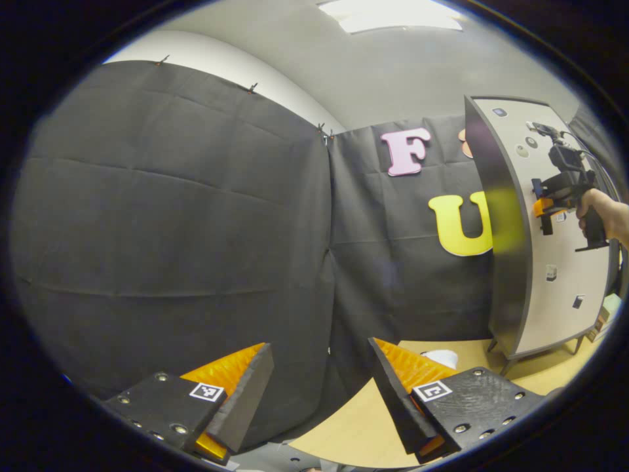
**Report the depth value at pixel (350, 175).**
115.4cm

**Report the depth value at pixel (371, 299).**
99.6cm

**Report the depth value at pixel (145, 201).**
44.3cm

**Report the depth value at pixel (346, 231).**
108.6cm

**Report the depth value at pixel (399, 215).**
98.7cm

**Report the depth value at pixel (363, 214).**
107.2cm

